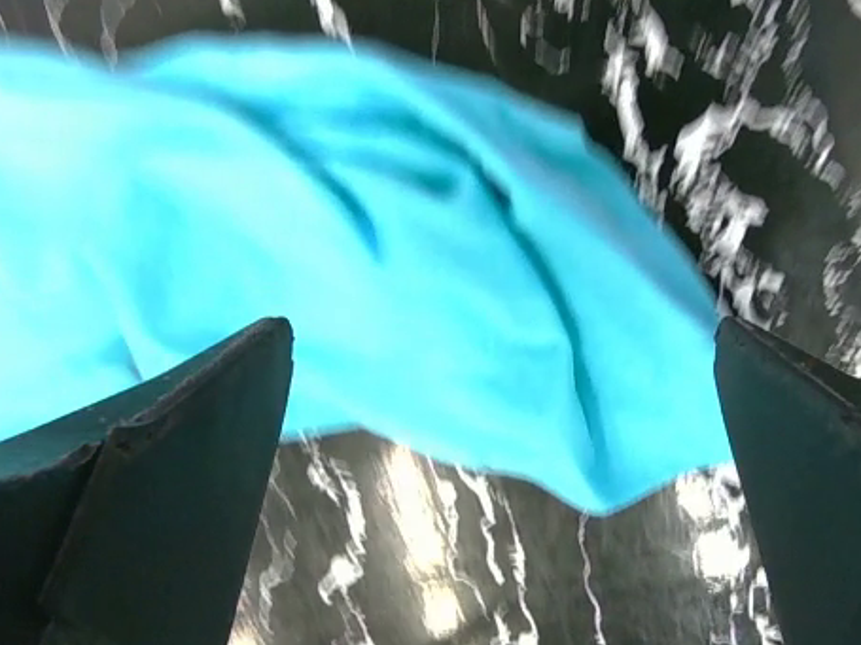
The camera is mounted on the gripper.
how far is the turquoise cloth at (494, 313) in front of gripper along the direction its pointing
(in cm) Roughly 6.8 cm
